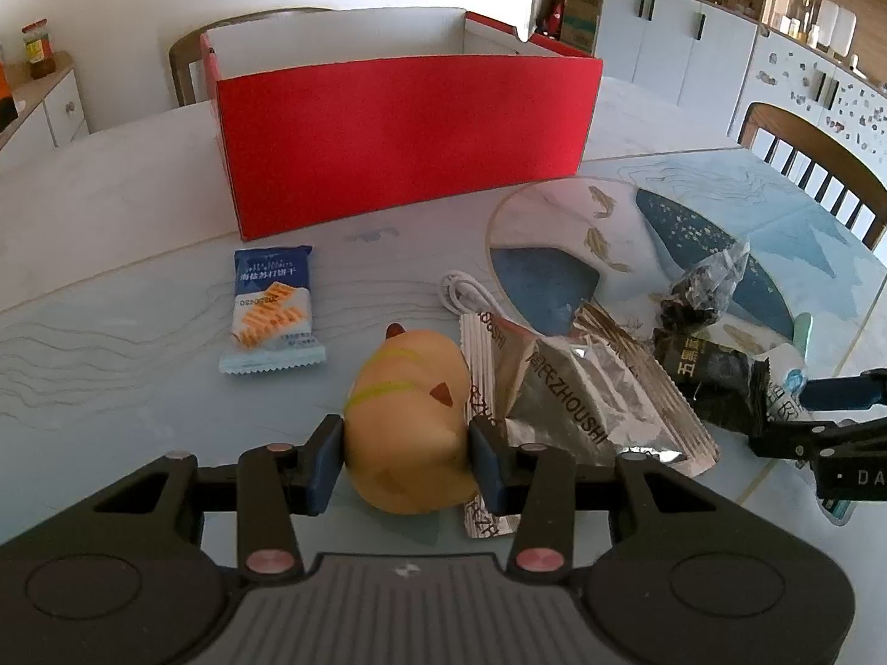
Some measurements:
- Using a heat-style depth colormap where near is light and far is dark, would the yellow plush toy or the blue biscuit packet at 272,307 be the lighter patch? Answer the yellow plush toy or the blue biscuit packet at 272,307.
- The yellow plush toy.
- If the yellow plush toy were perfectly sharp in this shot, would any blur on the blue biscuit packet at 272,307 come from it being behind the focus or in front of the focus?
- Behind the focus.
